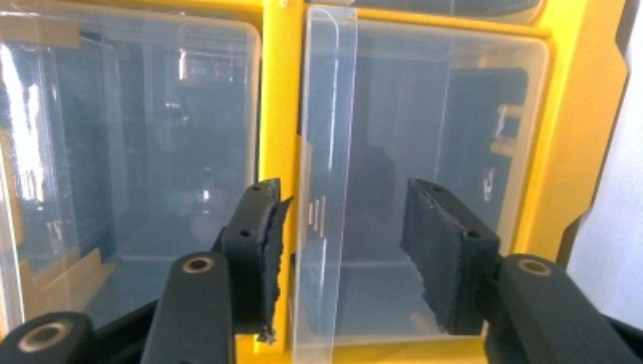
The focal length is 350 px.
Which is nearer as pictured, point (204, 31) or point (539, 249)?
point (204, 31)

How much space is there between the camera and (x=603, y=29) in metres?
0.113

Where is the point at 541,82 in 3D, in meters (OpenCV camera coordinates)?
(0.075, -0.034, 0.120)

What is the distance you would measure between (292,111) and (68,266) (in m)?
0.112

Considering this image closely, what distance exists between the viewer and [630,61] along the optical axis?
11.7cm

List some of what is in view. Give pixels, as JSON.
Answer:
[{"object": "clear drawer handle", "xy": [319, 191]}]

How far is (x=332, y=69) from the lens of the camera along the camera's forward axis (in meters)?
0.102

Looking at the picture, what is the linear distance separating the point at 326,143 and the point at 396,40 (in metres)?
0.042

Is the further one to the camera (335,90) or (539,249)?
(539,249)

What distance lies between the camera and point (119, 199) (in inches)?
6.65

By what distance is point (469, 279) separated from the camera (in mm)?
73

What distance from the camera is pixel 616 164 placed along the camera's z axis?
121mm

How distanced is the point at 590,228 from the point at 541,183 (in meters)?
0.028

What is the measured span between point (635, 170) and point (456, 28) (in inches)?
2.95

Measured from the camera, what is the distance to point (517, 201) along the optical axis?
0.426ft

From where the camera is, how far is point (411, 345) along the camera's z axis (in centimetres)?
14.1

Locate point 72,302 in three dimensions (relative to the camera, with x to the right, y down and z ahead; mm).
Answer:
(-95, 46, 130)
